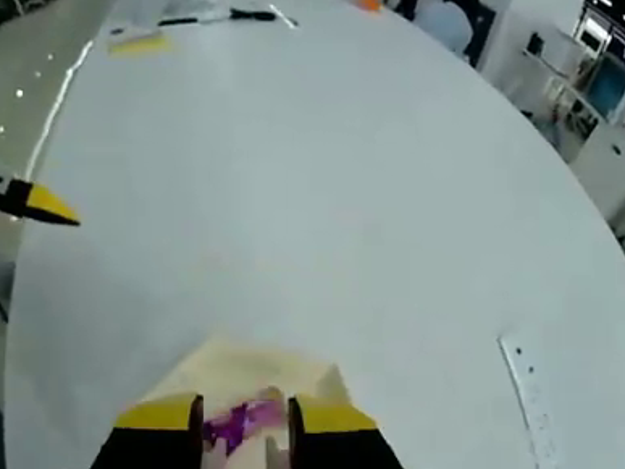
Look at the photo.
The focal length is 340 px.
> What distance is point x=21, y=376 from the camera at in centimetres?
23.2
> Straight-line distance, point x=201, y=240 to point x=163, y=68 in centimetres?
46.9
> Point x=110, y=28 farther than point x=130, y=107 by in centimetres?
24.4
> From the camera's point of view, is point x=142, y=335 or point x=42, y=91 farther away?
point x=42, y=91
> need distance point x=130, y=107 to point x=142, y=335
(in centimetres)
42.6
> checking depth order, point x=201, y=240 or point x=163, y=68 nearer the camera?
point x=201, y=240
